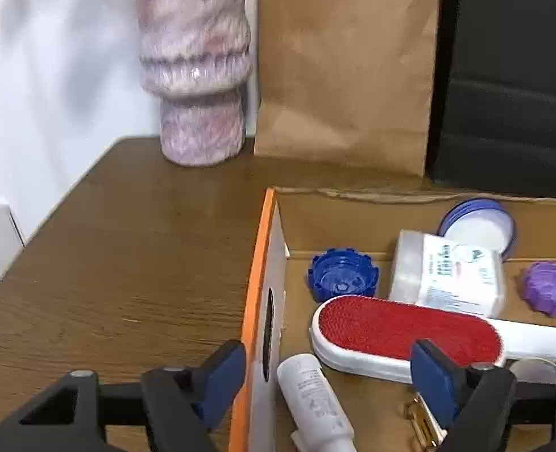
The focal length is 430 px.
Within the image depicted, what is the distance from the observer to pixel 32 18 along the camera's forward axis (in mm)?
521

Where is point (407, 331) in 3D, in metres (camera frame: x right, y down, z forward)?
(0.082, 0.068, 0.258)

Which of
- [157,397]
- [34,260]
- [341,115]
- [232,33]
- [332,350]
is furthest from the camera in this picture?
[341,115]

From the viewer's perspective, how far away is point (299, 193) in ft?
1.063

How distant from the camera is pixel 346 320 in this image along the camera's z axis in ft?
0.884

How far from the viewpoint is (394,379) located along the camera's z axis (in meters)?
0.246

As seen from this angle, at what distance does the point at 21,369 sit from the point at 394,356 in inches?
10.93

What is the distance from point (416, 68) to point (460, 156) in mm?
109

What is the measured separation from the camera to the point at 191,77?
425 mm

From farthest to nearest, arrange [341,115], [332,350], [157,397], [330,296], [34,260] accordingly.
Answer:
[341,115], [34,260], [330,296], [332,350], [157,397]

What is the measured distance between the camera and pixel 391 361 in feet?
0.797

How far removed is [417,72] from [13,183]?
2.453 ft

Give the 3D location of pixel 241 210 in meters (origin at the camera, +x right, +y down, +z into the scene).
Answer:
(-0.037, -0.016, 0.427)

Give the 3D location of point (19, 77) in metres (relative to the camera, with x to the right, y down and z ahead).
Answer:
(-0.440, -0.249, 0.585)

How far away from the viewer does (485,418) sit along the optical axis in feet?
0.229

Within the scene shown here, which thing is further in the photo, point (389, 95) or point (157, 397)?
point (389, 95)

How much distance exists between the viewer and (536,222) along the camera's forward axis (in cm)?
31.9

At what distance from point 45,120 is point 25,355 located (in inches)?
19.03

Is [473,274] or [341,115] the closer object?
[473,274]

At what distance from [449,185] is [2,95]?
0.729 m

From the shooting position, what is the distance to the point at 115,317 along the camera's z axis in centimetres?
31.7

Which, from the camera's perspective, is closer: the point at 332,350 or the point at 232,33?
the point at 332,350

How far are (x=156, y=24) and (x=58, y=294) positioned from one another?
11.04 inches
